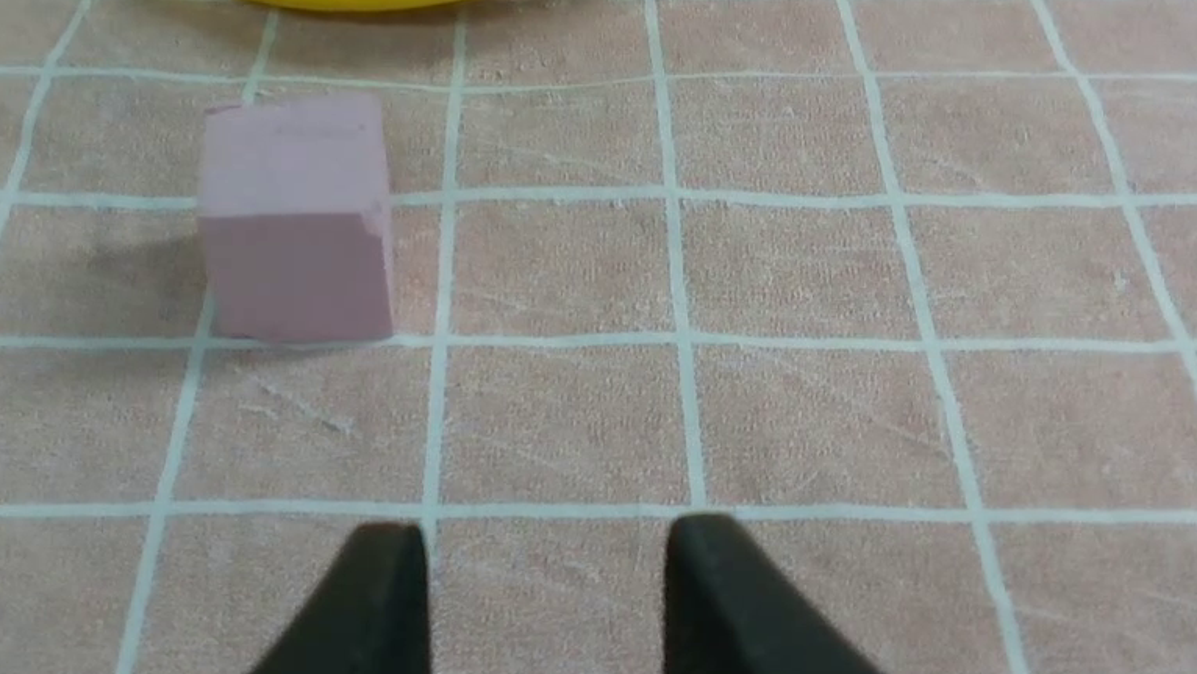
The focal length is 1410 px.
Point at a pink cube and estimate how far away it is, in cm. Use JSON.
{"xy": [292, 160], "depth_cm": 26.9}
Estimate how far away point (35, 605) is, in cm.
24.4
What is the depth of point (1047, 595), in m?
0.24
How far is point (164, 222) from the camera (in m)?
0.31
